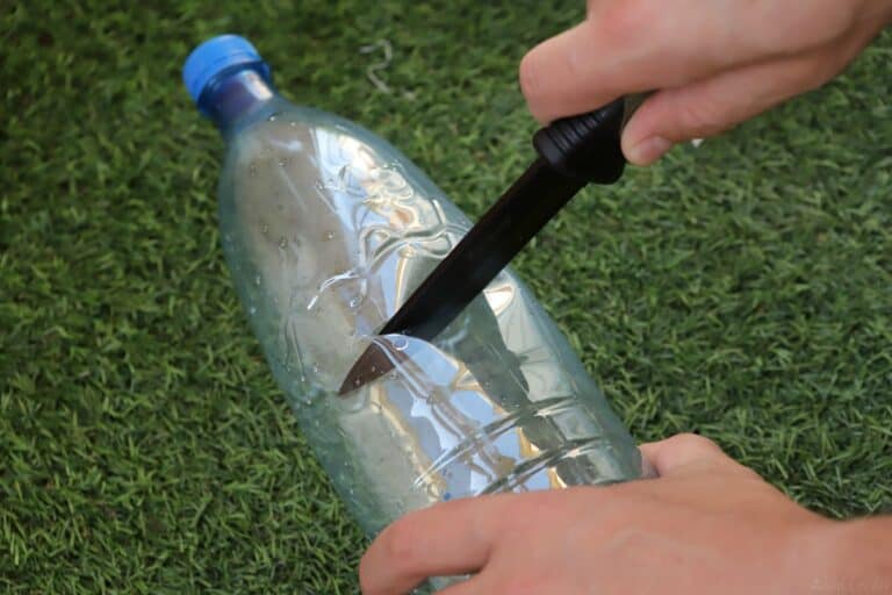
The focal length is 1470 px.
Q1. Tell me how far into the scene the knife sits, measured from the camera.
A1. Its depth is about 50 cm.

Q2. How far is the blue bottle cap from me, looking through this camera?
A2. About 64 cm.

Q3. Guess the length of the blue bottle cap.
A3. Looks like 3 cm.

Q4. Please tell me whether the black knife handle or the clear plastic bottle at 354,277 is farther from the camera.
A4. I think the clear plastic bottle.

